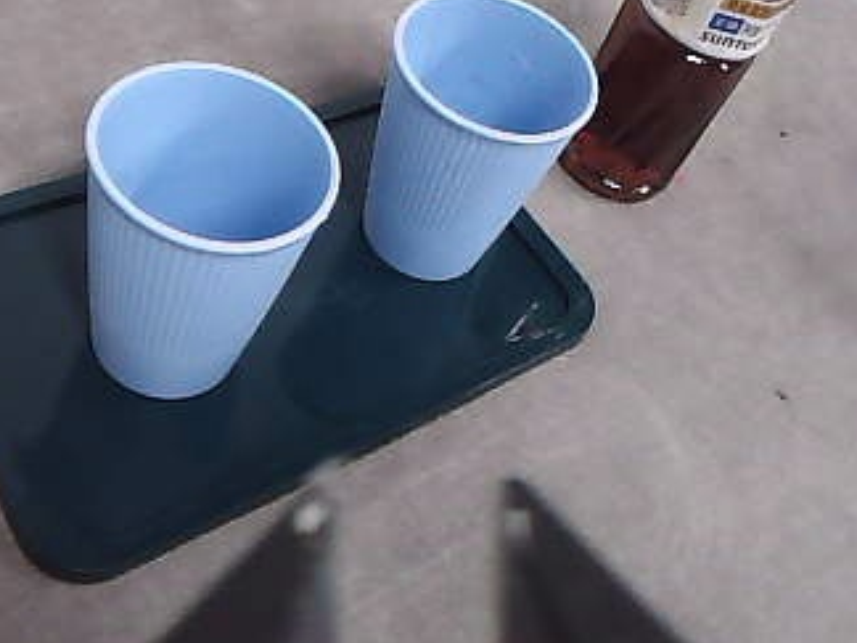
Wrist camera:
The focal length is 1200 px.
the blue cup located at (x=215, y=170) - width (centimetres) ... 7.7
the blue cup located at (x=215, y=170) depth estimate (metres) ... 0.445
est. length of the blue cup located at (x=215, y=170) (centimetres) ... 11.8
